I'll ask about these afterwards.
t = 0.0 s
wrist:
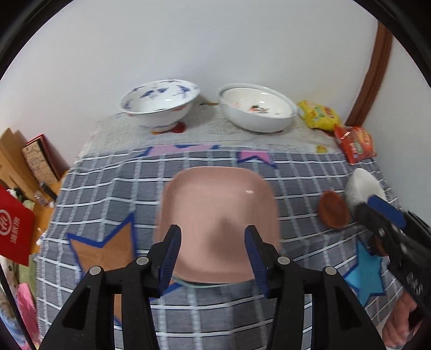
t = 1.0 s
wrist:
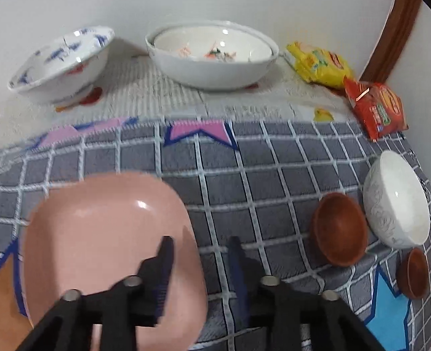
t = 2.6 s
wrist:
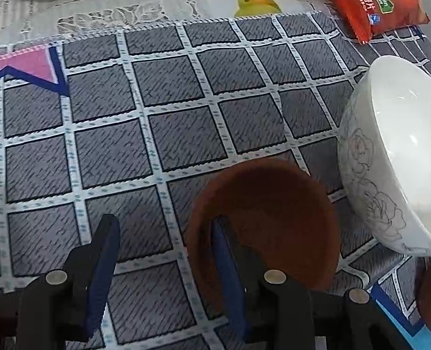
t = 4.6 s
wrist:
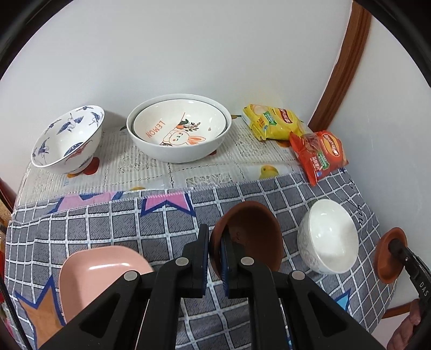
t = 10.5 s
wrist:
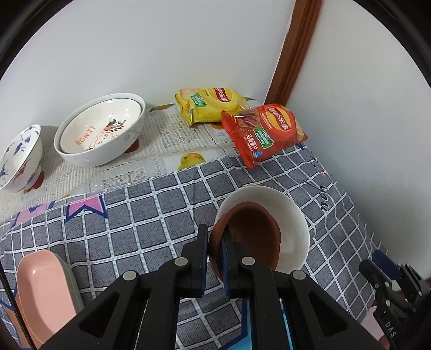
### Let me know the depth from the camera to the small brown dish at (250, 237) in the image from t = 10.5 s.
About 12.9 centimetres.

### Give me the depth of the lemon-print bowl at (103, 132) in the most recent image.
It's 28.5 centimetres away.

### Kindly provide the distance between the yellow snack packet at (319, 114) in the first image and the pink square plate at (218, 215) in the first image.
Estimated: 41.8 centimetres.

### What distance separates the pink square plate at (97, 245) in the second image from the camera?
Its depth is about 13.7 centimetres.

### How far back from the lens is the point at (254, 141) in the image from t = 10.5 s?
Estimated at 27.4 centimetres.

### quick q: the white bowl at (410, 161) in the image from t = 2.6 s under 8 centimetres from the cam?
No.

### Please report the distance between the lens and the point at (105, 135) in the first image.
I'd say 34.1 centimetres.

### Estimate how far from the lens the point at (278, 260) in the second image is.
Its depth is about 16.5 centimetres.

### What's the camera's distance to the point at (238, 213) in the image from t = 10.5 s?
Approximately 12.3 centimetres.

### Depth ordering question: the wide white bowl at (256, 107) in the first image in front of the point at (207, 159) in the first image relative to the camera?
No.

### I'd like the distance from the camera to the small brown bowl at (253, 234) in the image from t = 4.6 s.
12.9 centimetres from the camera.

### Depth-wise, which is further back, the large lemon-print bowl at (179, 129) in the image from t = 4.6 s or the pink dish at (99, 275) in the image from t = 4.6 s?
The large lemon-print bowl is deeper.

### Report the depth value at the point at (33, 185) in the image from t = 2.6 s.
Looks like 12.6 centimetres.

